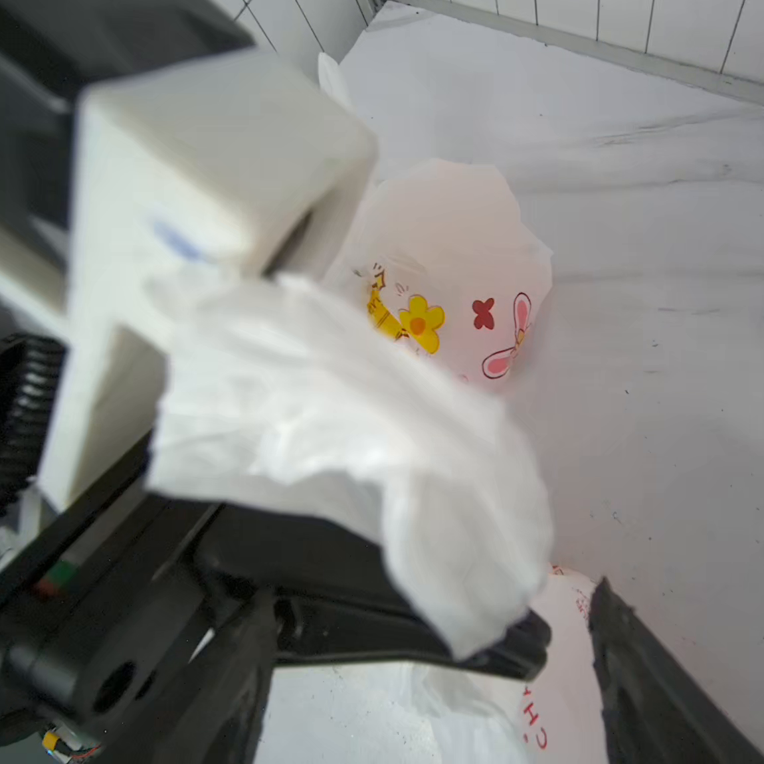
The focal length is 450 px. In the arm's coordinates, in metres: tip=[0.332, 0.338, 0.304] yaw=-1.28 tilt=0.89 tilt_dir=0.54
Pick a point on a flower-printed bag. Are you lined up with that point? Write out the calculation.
Flower-printed bag: at (456, 297)
Spot straight below the gripper: (541, 577)
Error right in the image: about -0.036 m
Error up in the image: about 0.169 m
Image right, in the arm's axes = (cos(yaw), sin(yaw)) = (cos(-1.28), sin(-1.28)) = (0.287, -0.958)
Image up, in the arm's axes = (-sin(yaw), cos(yaw)) = (0.958, 0.287)
Move = error right * image right + error up * image up = -0.036 * (0.287, -0.958) + 0.169 * (0.958, 0.287) = (0.152, 0.083) m
New position = tip + move = (0.332, 0.338) + (0.152, 0.083) = (0.484, 0.421) m
Distance to move = sqrt(0.152^2 + 0.083^2) = 0.173 m
Lined up (within 0.02 m)? 0.173 >= 0.02, so no
